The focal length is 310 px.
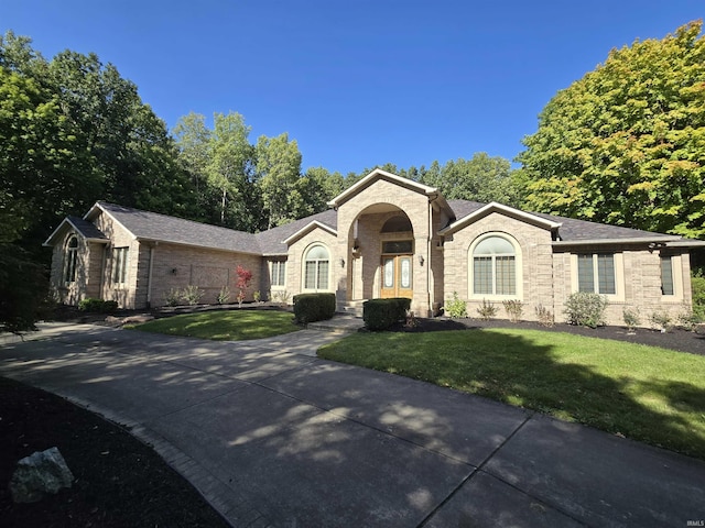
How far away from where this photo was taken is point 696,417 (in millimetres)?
4414

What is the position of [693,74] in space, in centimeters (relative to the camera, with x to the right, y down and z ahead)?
(1802, -1004, 1652)

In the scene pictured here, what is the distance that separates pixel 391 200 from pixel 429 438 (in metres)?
12.3

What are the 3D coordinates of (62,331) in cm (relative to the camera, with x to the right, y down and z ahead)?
(-1069, 250, 1151)

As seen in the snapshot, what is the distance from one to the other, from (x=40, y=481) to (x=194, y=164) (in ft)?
137

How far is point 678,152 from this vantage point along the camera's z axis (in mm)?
16219

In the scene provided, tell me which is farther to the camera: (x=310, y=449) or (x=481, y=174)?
(x=481, y=174)

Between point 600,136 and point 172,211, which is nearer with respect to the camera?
point 600,136

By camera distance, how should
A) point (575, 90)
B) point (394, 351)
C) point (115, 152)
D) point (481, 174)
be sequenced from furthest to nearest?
point (481, 174), point (115, 152), point (575, 90), point (394, 351)

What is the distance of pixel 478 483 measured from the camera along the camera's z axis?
2.98 metres

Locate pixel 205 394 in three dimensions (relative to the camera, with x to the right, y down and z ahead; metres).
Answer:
(-2.50, 2.22, 5.31)

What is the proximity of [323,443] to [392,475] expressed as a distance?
97cm

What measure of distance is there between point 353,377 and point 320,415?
1801mm

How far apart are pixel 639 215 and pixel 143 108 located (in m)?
39.7

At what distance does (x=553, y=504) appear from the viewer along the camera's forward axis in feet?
8.89

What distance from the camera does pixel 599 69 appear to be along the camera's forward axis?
20.2 meters

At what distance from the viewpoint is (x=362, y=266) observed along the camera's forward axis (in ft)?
57.3

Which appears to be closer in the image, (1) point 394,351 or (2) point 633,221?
(1) point 394,351

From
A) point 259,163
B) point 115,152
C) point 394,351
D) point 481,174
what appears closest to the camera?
point 394,351

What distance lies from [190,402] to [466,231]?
13153 millimetres

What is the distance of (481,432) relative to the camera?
4020 mm

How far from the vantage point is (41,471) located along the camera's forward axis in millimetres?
2697

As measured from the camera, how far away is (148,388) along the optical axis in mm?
5578
